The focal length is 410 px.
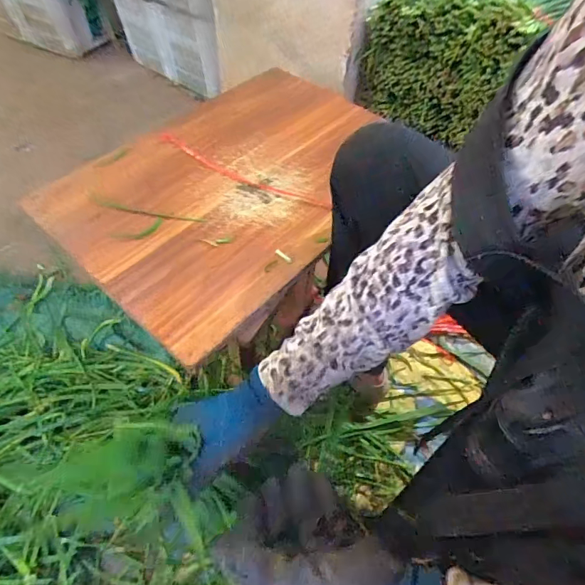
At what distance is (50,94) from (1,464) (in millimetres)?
1165

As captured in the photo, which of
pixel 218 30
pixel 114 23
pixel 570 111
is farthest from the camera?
pixel 114 23

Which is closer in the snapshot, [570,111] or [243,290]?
[570,111]

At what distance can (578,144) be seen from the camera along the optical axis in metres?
0.208

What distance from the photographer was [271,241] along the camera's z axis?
55.2 cm

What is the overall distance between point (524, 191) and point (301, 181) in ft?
1.349

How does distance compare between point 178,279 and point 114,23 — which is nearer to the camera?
point 178,279

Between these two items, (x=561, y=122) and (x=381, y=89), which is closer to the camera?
(x=561, y=122)

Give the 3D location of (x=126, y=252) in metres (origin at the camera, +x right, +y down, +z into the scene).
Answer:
(-0.219, -0.053, 0.533)

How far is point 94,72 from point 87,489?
123.0 cm

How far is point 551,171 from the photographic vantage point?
224 millimetres

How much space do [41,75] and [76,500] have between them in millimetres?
1256

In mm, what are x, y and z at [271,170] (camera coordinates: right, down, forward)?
(-33, -189, 628)

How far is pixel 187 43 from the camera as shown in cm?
105.4

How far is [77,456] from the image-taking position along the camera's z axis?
60.5cm

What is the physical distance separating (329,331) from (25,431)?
1.739 feet

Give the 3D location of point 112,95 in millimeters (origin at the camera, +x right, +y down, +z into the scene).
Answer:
(-585, -643, 1318)

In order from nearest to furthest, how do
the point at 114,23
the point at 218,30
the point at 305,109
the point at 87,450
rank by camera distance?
1. the point at 87,450
2. the point at 305,109
3. the point at 218,30
4. the point at 114,23

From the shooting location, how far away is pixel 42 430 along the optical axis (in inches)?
24.11

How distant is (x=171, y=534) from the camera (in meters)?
0.580

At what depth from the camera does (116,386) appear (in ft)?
2.255

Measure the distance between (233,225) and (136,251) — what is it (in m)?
0.133

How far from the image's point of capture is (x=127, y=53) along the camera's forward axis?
48.75 inches
